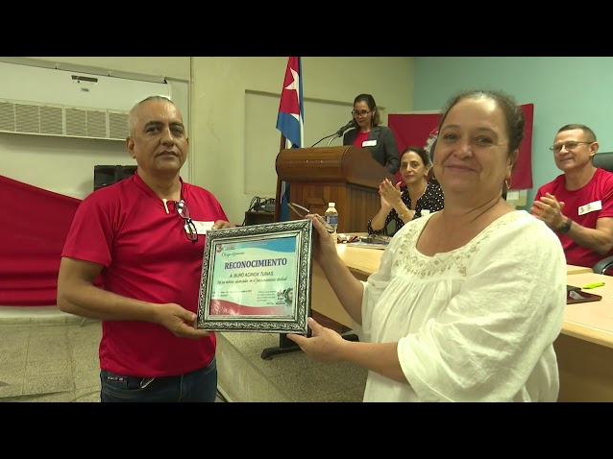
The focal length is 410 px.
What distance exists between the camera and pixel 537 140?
4180 mm

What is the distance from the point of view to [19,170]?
3.75 m

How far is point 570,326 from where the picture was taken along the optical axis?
1.02 m

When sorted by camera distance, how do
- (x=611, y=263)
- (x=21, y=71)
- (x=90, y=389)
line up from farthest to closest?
(x=21, y=71), (x=90, y=389), (x=611, y=263)

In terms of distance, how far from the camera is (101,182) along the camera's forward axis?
3850 mm

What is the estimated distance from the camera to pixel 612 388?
3.48 ft

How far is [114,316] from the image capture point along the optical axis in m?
1.14

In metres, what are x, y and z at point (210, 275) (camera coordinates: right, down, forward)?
(-0.28, 0.13, 1.21)

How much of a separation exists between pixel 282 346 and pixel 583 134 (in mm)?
2275

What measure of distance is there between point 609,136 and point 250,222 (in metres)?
3.37

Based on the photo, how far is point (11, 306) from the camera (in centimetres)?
361

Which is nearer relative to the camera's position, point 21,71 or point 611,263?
point 611,263

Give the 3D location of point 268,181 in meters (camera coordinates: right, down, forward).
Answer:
(-0.45, -0.58, 4.91)

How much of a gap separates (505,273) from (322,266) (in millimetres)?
581

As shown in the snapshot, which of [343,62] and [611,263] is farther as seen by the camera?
[343,62]

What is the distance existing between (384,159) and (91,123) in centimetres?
276

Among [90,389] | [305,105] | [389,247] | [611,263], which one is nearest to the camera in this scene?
[389,247]

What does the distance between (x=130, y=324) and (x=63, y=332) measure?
283cm

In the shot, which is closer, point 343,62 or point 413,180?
point 413,180

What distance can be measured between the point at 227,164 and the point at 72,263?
11.7ft

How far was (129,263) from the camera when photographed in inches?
47.6

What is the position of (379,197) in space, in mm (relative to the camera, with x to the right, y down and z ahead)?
(539, -239, 3051)

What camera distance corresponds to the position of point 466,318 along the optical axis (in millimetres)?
759
